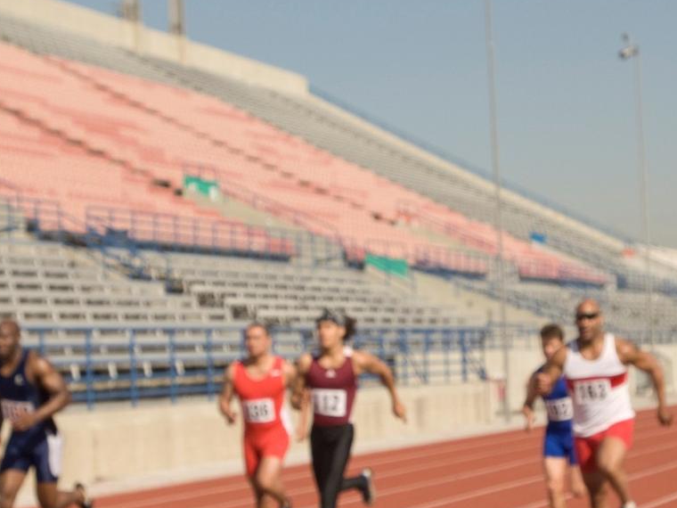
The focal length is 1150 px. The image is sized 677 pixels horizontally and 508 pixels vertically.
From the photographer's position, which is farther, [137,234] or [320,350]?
[137,234]

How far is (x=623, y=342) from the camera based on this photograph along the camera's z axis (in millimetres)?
9461

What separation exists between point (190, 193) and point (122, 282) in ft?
34.2

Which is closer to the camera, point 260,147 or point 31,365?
point 31,365

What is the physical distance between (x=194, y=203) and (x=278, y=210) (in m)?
3.28

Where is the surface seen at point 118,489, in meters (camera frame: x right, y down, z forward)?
(-2.69, 2.89, 14.25)

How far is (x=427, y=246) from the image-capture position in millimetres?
36208

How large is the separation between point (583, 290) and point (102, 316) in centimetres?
2486

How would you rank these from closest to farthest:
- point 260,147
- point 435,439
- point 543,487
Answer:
1. point 543,487
2. point 435,439
3. point 260,147

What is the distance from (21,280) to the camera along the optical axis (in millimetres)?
19067

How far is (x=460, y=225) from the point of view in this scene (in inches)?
1642

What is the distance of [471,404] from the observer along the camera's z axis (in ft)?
72.8

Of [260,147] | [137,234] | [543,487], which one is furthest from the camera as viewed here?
[260,147]

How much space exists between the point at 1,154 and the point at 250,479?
20.1 meters

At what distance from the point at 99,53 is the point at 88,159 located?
50.5ft

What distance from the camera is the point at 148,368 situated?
58.0 ft

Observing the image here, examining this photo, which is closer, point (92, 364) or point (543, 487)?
point (543, 487)

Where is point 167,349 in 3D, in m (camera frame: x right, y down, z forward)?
(-2.77, 1.55, 18.84)

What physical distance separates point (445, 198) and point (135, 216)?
20.8 metres

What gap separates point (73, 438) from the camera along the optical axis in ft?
48.3

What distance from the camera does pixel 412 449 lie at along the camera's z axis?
18.3m

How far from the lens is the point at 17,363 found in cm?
952

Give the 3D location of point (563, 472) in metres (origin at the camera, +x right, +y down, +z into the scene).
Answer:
(2.00, 1.94, 10.09)
